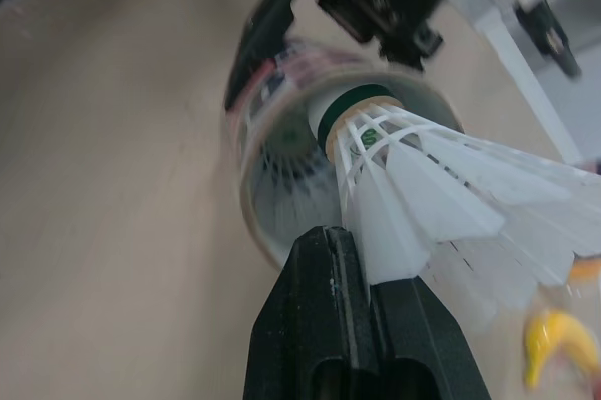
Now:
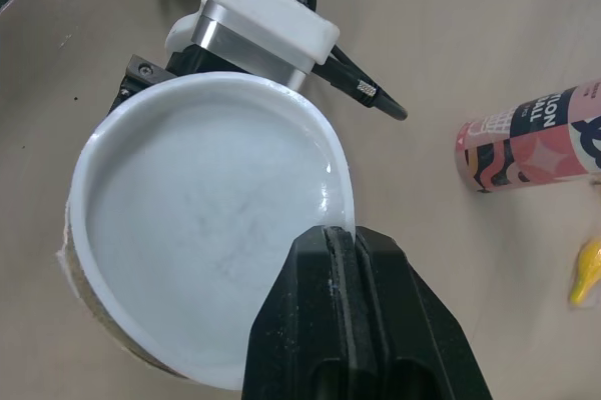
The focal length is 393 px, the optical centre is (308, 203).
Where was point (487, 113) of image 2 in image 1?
hidden
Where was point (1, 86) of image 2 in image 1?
out of view
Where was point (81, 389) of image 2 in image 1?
out of view
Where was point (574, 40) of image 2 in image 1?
[491, 132]
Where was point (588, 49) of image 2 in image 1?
[501, 140]
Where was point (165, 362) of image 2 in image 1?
moved
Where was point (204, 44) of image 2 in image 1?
moved
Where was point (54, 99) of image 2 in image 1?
out of view
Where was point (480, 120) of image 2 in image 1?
hidden
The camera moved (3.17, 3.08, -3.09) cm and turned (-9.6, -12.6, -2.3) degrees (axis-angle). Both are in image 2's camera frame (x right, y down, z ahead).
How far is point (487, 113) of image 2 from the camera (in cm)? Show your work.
Match in image 1: hidden, so can't triangulate
Estimated depth ≈ 35.1 cm
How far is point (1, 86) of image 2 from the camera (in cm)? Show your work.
Match in image 1: out of view, so can't triangulate
Estimated depth ≈ 18.9 cm
